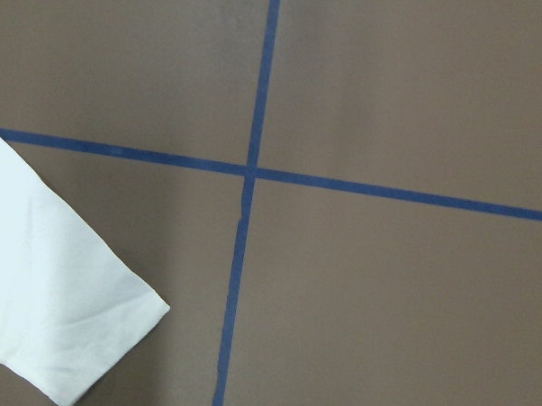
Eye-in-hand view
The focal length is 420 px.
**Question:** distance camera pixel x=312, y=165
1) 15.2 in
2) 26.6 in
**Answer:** 1

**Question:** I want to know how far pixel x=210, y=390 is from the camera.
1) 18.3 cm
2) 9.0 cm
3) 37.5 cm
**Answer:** 3

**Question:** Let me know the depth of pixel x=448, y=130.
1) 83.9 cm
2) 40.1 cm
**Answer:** 2

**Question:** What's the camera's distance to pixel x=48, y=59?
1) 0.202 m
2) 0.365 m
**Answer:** 2

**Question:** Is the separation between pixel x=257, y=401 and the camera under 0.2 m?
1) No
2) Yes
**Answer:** 1

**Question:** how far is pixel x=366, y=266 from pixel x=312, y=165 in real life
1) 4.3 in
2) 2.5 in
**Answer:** 1

